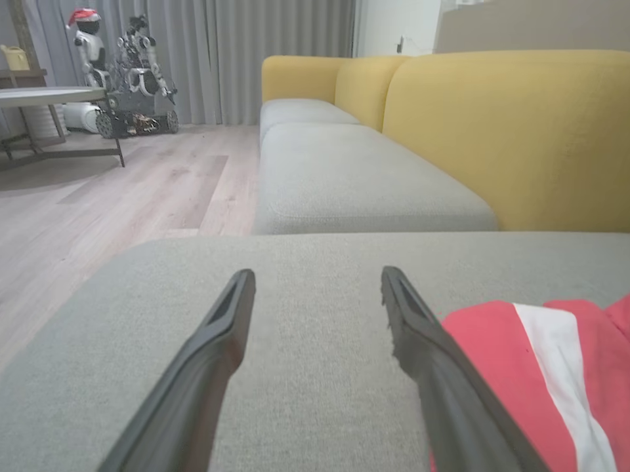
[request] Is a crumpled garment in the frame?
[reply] yes
